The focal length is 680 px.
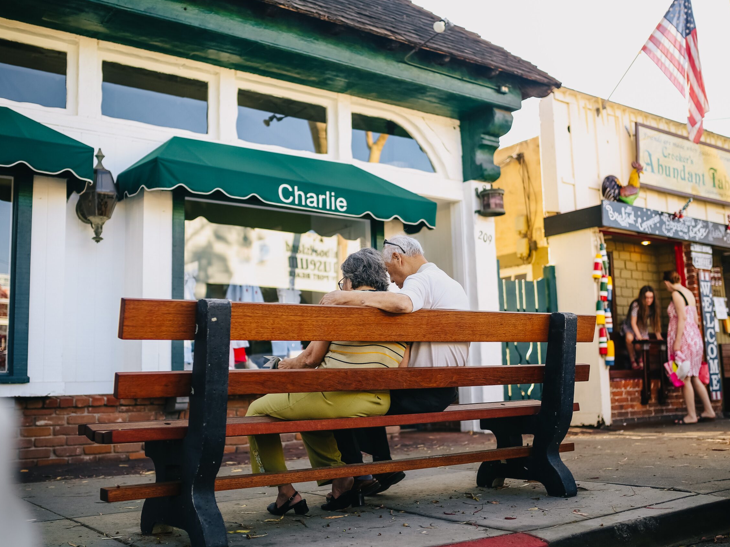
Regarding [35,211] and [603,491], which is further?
[35,211]

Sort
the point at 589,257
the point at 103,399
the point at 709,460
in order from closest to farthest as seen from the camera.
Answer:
the point at 709,460, the point at 103,399, the point at 589,257

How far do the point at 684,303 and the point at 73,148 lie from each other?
869cm

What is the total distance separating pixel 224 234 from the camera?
7.85m

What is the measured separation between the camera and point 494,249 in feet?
30.7

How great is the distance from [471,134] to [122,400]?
5.60 meters

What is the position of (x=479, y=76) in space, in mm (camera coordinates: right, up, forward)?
(1491, 2561, 8903)

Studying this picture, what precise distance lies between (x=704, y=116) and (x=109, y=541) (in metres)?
10.1

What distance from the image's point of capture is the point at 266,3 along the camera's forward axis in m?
6.89

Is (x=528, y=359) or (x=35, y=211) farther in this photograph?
(x=528, y=359)

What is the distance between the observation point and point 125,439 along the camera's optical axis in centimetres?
280

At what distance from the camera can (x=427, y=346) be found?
3872mm

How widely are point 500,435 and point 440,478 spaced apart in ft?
2.73

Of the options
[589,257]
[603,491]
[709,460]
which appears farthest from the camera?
[589,257]

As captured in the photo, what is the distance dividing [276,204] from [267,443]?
12.8 ft

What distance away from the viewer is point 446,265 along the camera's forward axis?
9.57 meters

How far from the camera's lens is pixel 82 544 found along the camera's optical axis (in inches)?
121

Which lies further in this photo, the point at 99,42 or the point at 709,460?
the point at 99,42

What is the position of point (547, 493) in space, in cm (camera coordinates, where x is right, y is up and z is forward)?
(108, -131, 407)

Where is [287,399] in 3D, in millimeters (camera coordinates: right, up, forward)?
(-392, -641, 3470)

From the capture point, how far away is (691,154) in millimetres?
12163

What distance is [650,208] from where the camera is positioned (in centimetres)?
1093

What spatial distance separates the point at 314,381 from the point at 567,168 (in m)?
8.31
